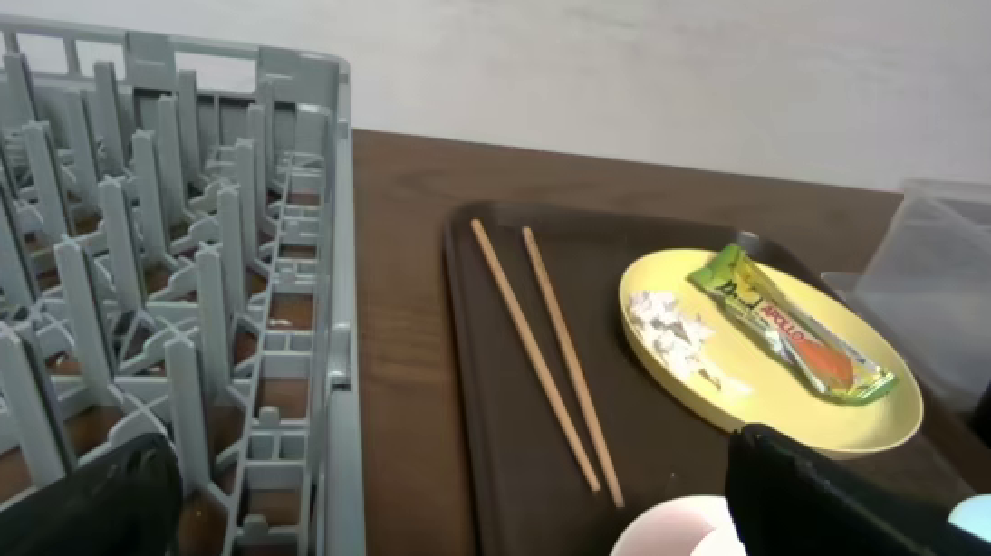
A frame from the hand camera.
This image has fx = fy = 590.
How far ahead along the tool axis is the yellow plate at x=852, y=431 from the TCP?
18.6 centimetres.

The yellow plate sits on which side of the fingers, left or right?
Right.

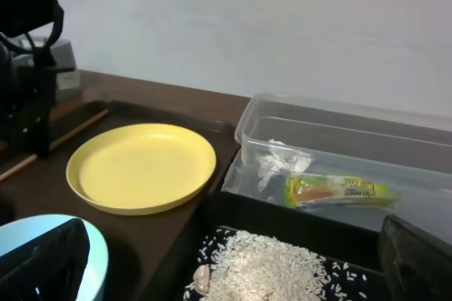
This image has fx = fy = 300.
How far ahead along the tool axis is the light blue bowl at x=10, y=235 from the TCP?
11.2 centimetres.

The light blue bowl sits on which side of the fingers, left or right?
Left.

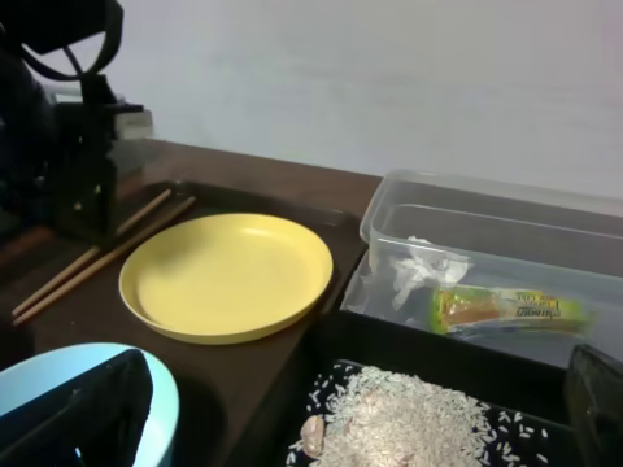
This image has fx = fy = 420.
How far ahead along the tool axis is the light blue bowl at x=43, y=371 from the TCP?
11.4 centimetres.

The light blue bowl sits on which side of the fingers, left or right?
Left.

